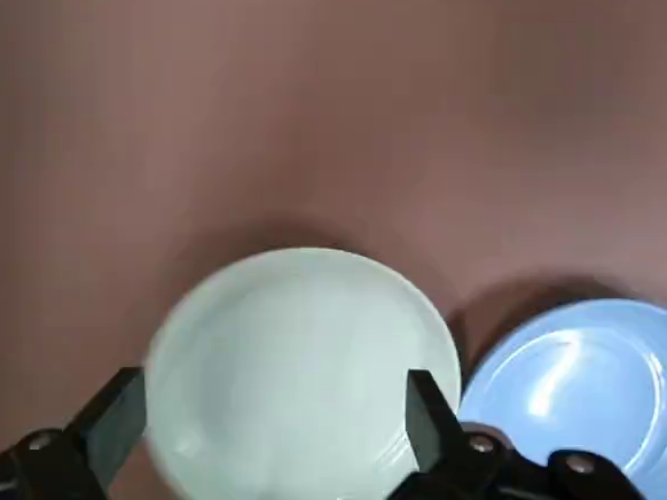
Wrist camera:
Along the approach vector, what's the offset from the TCP to the green plate located at x=300, y=362? [centimetres] Just the number. 14.2
Give me the in-plane correction for aiming the gripper at the blue plate located at x=577, y=374. [centimetres] Just the number. Use signs: + is right and down. (+20.6, +7.4)
how much left or right till im lined up with the green plate located at x=300, y=362
[centimetres] Just the number. Count right as positive. +0.5
